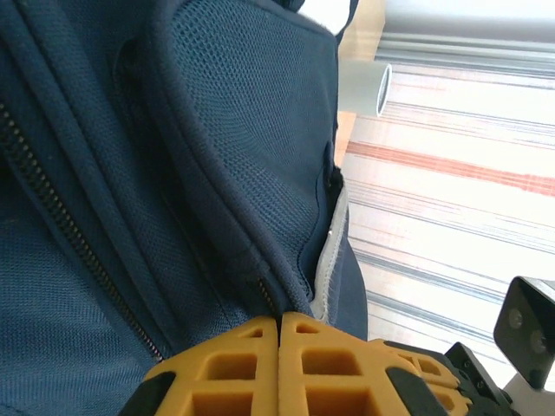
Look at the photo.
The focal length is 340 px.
lateral correction for the backpack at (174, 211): left
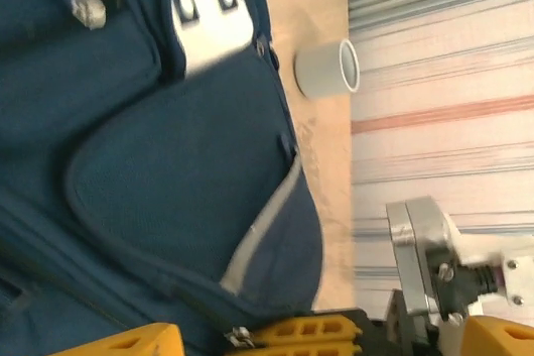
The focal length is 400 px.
lateral correction for the backpack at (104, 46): left
